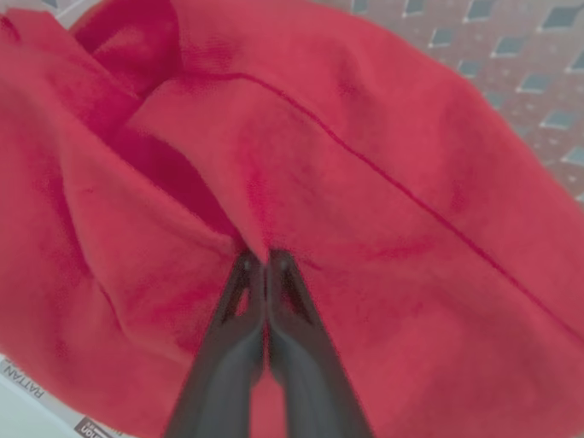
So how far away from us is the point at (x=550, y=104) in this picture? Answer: About 11.2 centimetres.
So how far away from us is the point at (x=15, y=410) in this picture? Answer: About 16.0 centimetres.
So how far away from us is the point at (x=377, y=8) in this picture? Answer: About 12.8 centimetres.
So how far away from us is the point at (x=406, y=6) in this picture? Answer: About 12.1 centimetres.
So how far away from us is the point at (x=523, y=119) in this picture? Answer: About 12.0 centimetres.
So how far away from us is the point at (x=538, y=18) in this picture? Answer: About 10.0 centimetres.
